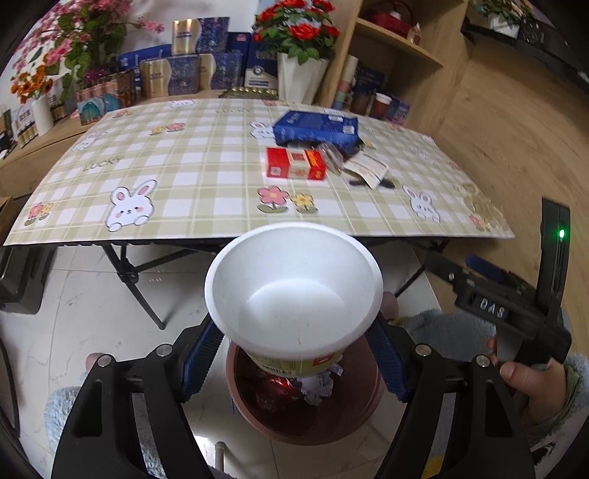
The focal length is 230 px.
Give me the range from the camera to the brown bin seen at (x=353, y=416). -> 11.1 inches
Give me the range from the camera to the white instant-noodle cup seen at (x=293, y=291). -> 5.1 inches
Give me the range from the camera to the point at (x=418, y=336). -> 15.8 inches
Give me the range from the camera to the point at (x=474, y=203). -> 16.5 inches
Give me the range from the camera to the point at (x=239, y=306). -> 4.5 inches
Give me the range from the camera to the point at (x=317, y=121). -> 15.4 inches
